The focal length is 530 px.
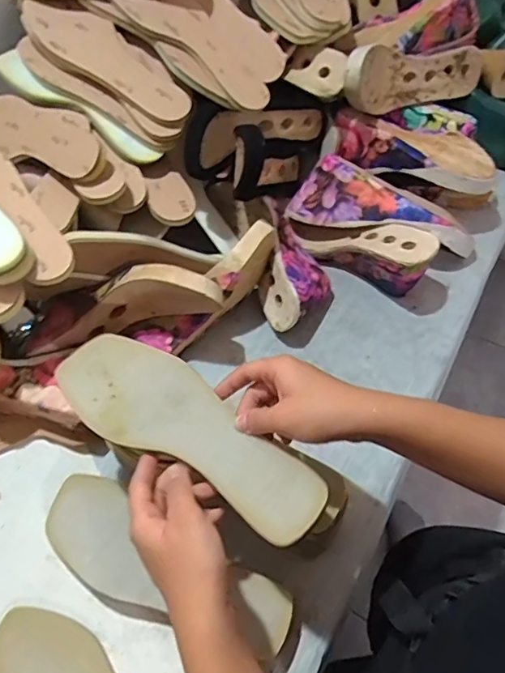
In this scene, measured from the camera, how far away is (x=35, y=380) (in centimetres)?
56.4

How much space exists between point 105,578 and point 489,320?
1.36m

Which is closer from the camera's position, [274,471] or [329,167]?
[274,471]

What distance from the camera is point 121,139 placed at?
0.60 m

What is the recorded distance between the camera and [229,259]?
59.1 centimetres

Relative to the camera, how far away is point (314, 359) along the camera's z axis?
2.096 ft

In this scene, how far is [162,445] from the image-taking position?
0.42 m

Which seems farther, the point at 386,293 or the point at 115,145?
the point at 386,293

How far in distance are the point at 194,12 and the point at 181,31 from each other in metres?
0.04

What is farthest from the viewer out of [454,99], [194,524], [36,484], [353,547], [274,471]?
[454,99]

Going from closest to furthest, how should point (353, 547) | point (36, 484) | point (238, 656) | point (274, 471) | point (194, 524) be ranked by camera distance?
point (238, 656) < point (194, 524) < point (274, 471) < point (353, 547) < point (36, 484)

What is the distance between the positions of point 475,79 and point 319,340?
445mm

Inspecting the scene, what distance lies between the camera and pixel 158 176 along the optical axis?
616 mm

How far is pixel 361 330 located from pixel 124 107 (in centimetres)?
38.6

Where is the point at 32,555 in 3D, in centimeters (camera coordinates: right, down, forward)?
(-21.6, 21.4, 53.1)

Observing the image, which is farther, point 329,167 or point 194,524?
point 329,167

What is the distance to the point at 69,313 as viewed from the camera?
589 mm

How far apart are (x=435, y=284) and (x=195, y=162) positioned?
0.34 meters

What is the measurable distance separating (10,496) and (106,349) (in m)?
0.23

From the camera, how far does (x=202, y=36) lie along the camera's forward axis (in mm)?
620

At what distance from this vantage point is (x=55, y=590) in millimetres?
514

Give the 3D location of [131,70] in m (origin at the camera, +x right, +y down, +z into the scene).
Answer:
(-0.139, -0.307, 0.594)

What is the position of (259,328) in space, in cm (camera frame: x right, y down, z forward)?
(0.9, -1.1, 66.1)
